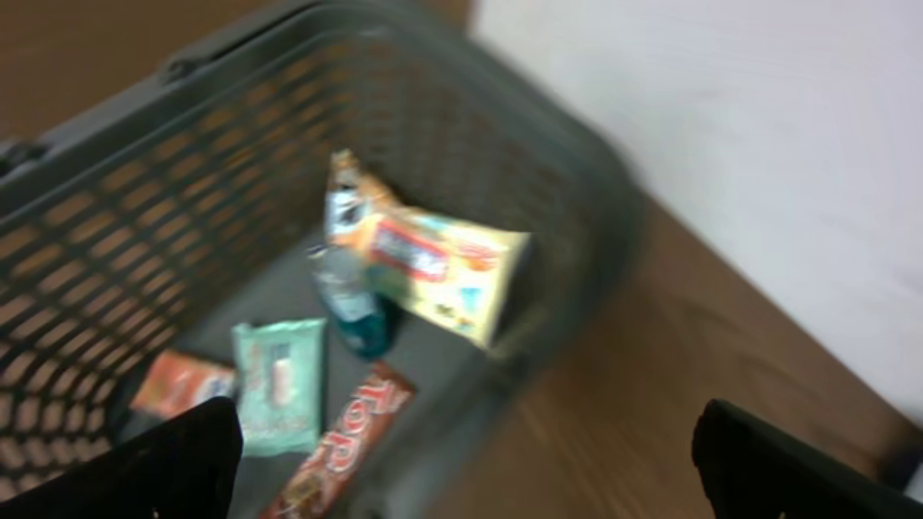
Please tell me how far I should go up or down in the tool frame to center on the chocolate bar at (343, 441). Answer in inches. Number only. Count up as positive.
-10.4
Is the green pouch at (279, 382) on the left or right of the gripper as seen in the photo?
left
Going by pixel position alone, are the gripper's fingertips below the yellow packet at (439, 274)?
yes
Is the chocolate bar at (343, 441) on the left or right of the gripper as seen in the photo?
left
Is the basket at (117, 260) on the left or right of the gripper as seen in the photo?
left
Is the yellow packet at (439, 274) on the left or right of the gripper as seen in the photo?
left
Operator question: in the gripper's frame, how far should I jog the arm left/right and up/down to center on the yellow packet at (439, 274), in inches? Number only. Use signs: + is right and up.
-1.0, -5.7
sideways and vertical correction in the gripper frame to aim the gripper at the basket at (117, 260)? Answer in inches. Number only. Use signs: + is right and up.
-10.2, -3.2
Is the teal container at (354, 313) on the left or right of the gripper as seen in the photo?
left
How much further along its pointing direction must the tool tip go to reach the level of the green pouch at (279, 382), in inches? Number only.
10.6
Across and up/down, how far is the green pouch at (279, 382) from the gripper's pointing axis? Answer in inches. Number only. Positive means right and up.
-6.8, -8.7
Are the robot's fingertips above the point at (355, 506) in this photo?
yes
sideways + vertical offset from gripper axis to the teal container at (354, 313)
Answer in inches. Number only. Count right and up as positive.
-3.6, -5.4
